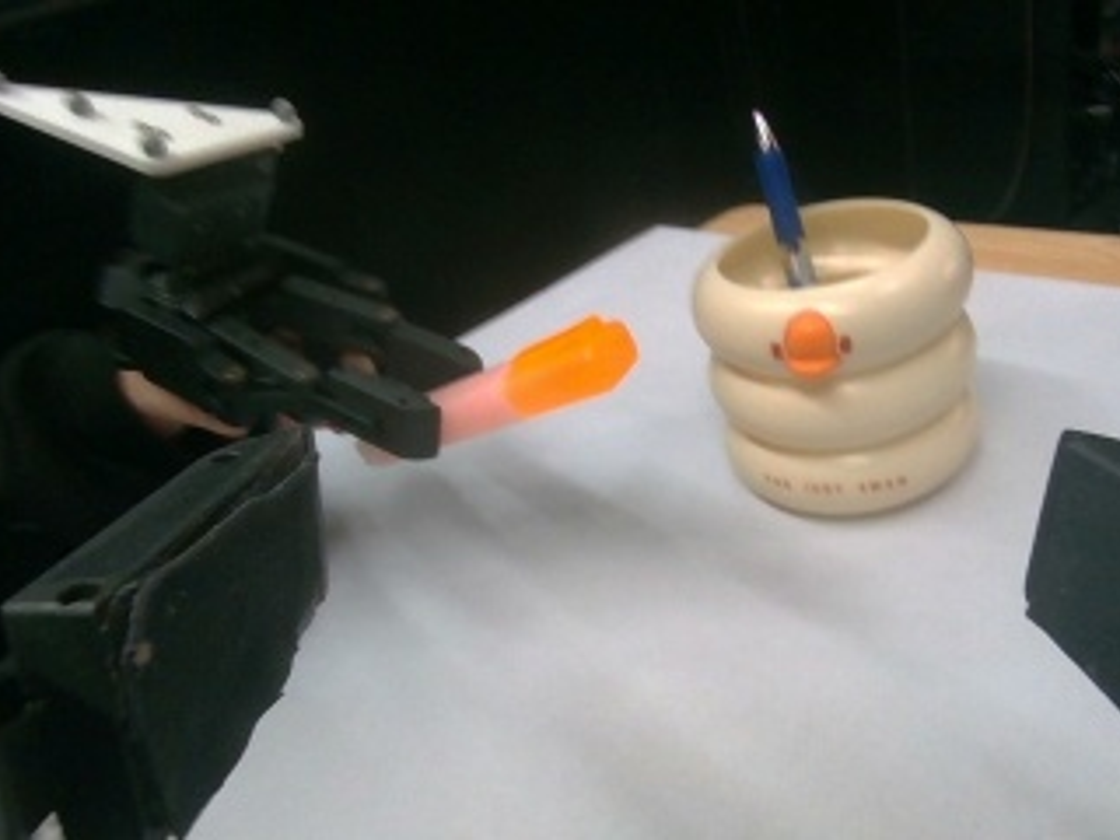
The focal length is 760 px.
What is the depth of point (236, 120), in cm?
26.0
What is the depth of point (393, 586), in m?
0.35
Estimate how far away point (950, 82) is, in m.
1.36
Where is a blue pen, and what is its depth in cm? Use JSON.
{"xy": [771, 166], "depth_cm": 30.5}
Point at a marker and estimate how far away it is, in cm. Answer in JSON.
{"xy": [568, 369], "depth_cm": 21.8}
